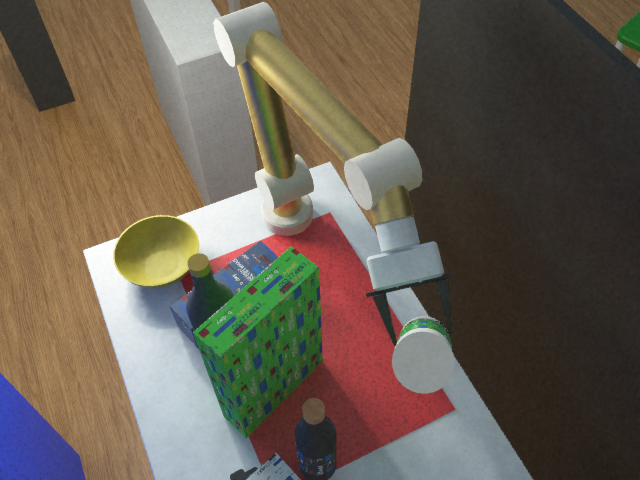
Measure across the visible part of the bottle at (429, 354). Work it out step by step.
Physical size ≈ 7.2 cm
Edges: (393, 354), (452, 354)
Apparent size = 452 - 393 = 59 px
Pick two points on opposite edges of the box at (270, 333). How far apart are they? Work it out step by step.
Physical size ≈ 22.4 cm
Edges: (214, 390), (319, 285)
Apparent size = sqrt((319 - 214)^2 + (390 - 285)^2) = 148 px
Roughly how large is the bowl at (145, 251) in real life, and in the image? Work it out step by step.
Physical size ≈ 15.8 cm
Edges: (113, 251), (198, 251)
Apparent size = 198 - 113 = 85 px
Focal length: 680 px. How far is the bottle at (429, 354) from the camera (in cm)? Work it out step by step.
Distance = focal length * physical size / apparent size = 680 * 7.2 / 59 = 83.0 cm
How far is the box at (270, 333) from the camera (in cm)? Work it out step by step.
Distance = focal length * physical size / apparent size = 680 * 22.4 / 148 = 102.9 cm
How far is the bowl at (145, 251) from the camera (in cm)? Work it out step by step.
Distance = focal length * physical size / apparent size = 680 * 15.8 / 85 = 126.4 cm
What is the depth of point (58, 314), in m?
2.292
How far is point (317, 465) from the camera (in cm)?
99.0
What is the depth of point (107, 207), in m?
2.559
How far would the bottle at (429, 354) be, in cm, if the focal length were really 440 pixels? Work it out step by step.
Distance = focal length * physical size / apparent size = 440 * 7.2 / 59 = 53.7 cm
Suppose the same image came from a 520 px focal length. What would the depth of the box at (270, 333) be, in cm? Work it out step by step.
Distance = focal length * physical size / apparent size = 520 * 22.4 / 148 = 78.7 cm
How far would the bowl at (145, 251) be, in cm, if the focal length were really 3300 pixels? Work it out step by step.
Distance = focal length * physical size / apparent size = 3300 * 15.8 / 85 = 613.4 cm
